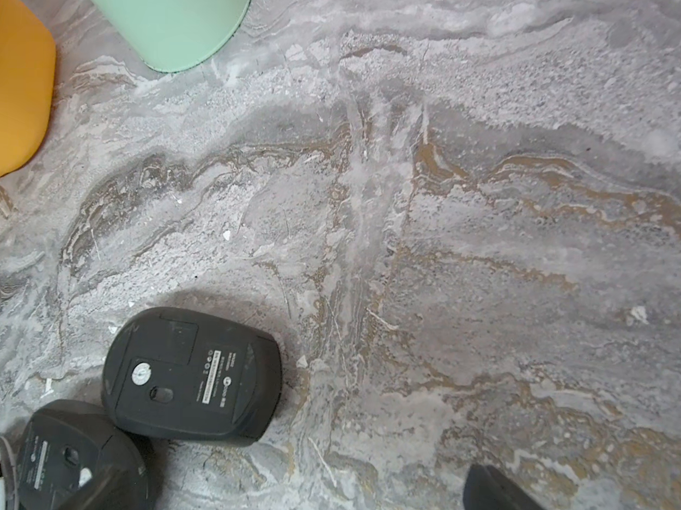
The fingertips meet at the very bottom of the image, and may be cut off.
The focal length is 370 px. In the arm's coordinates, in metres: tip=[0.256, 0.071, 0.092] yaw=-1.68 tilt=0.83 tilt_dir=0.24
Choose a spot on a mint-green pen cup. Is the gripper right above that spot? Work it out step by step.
Mint-green pen cup: pixel (175, 1)
Where the gripper would land: (367, 447)
Gap right in the image ≈ -0.104 m
Gap up in the image ≈ 0.250 m
Image right, in the arm's axes = (cos(yaw), sin(yaw)) = (cos(-1.68), sin(-1.68)) = (-0.109, -0.994)
Image up, in the arm's axes = (-sin(yaw), cos(yaw)) = (0.994, -0.109)
Move = gap right × image right + gap up × image up = -0.104 × (-0.109, -0.994) + 0.250 × (0.994, -0.109) = (0.260, 0.076) m
Target = tip + move = (0.256, 0.071) + (0.260, 0.076) = (0.516, 0.147) m
Length of the move = √(0.260² + 0.076²) = 0.271 m
Lined up (within 0.02 m)? 0.271 ≥ 0.02, so no
